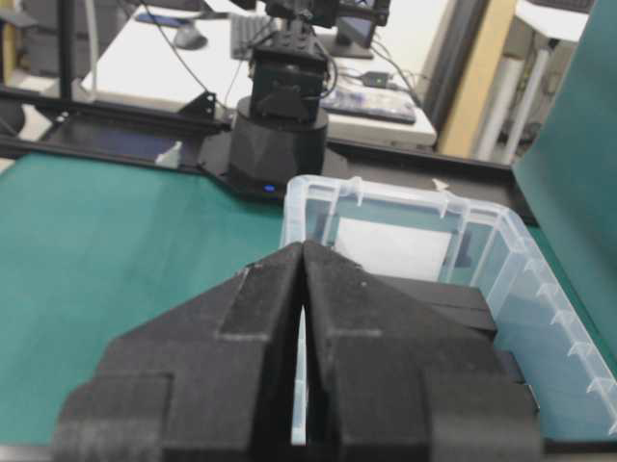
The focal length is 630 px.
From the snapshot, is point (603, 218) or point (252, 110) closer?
point (603, 218)

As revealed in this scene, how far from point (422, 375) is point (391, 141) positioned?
1.117 meters

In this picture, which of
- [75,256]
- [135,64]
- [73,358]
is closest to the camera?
[73,358]

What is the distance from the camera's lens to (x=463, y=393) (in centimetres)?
7.9

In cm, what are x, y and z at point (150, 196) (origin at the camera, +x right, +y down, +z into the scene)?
(-18.3, -5.2, 74.5)

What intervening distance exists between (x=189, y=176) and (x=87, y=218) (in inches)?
6.13

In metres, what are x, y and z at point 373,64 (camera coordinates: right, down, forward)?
(0.158, -0.403, 1.439)

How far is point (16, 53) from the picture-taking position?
292.2cm

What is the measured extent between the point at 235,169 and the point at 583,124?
42.7 centimetres

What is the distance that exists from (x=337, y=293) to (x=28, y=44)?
322.8 cm

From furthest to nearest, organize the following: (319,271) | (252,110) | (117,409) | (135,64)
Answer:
(135,64), (252,110), (319,271), (117,409)

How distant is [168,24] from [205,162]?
84.4cm

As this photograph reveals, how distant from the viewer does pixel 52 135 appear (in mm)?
844

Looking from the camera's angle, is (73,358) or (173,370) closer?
(173,370)

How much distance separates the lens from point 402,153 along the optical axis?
0.941 meters

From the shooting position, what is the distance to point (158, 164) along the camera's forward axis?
31.47 inches

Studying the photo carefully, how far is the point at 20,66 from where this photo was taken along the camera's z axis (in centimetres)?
295.7

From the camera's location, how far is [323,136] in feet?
2.588

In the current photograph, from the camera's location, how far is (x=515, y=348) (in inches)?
17.47

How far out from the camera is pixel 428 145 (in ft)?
3.873

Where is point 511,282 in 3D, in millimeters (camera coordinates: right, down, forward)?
(153, 31, 465)

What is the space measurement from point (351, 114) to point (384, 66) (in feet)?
1.045

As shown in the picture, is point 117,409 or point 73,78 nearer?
point 117,409
